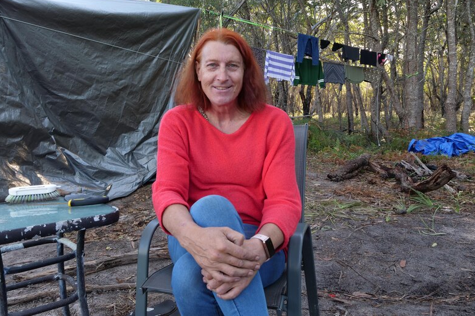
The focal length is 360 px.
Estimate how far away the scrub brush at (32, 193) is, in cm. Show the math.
Edge pixels: (5, 198), (59, 194)
True size across the line of sight: about 23.6 cm
Size in the image = sqrt((59 - 5)^2 + (198 - 194)^2) = 54 px
Distance from the camera = focal length * true size / size in the image = 360 * 23.6 / 54 = 157.3 cm
